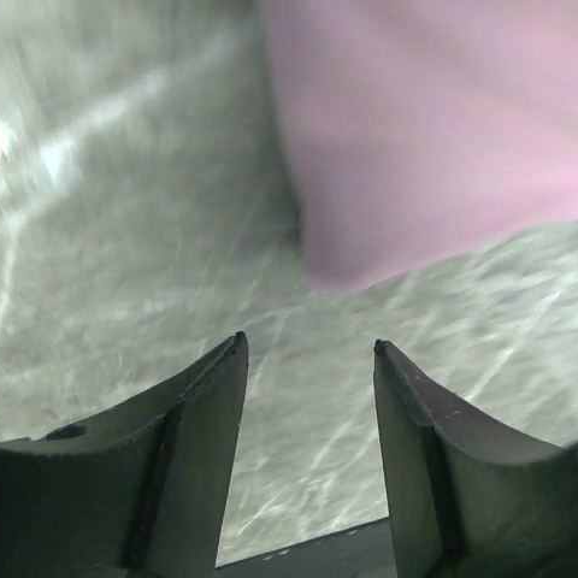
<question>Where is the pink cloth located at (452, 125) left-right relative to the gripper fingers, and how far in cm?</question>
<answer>right by 5.3 centimetres</answer>
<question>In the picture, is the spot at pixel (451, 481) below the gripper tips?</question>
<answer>yes</answer>
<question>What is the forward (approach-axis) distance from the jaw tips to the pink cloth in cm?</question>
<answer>8.7 centimetres</answer>
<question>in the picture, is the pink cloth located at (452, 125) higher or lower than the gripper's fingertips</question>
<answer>higher</answer>
